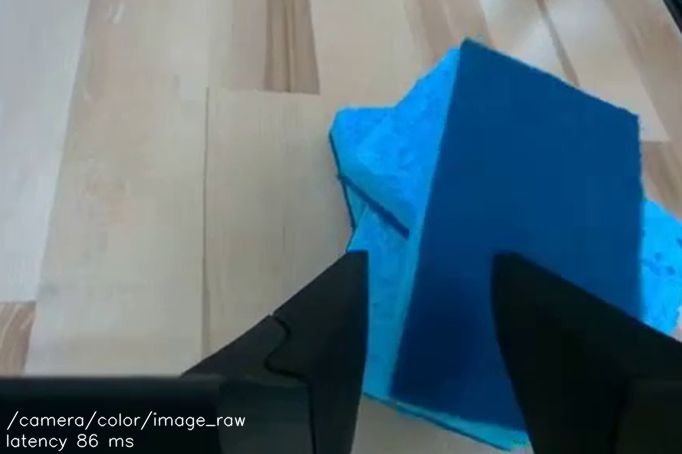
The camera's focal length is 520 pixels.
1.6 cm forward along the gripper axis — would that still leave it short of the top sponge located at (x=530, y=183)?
yes
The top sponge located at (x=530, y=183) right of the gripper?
yes
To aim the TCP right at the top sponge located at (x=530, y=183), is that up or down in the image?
Up, in the image.
